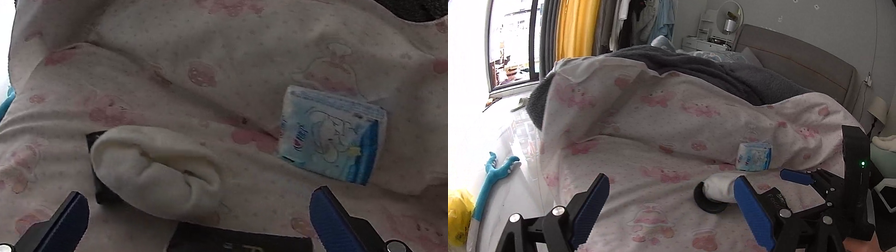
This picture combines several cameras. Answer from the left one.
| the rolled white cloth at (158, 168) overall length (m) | 0.07 |
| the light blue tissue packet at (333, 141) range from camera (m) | 0.17 |
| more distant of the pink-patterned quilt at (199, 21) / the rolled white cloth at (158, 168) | pink-patterned quilt |
